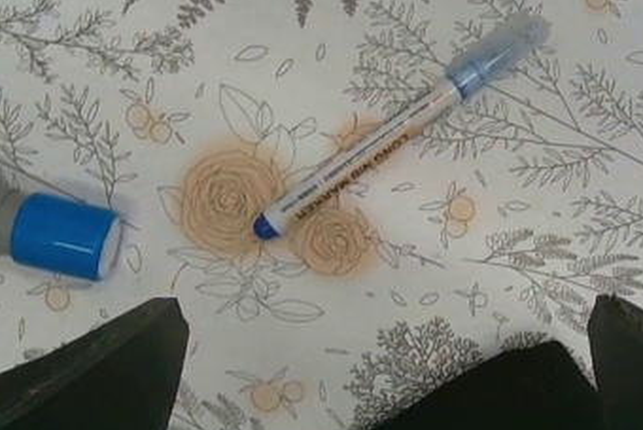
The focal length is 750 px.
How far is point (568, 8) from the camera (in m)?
0.289
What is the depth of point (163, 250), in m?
0.287
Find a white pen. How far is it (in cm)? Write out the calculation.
Location: (486, 59)
Endpoints: (255, 230), (540, 19)
Apparent size = sqrt((540 - 255)^2 + (230 - 19)^2) = 355 px
True size: about 13.4 cm
Depth = focal length * true size / apparent size = 750 * 13.4 / 355 = 28.3 cm
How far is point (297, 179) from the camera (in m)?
0.289
